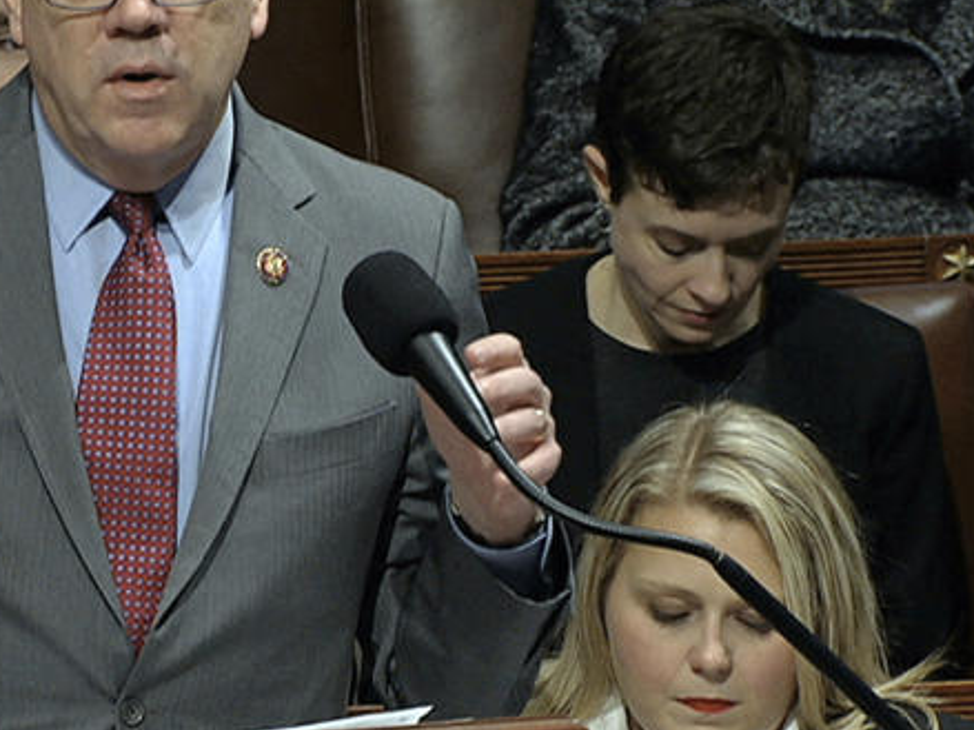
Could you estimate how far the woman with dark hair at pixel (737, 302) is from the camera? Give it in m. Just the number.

3.57

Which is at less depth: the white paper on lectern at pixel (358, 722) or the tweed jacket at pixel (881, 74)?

white paper on lectern

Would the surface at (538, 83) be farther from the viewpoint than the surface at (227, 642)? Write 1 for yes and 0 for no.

1

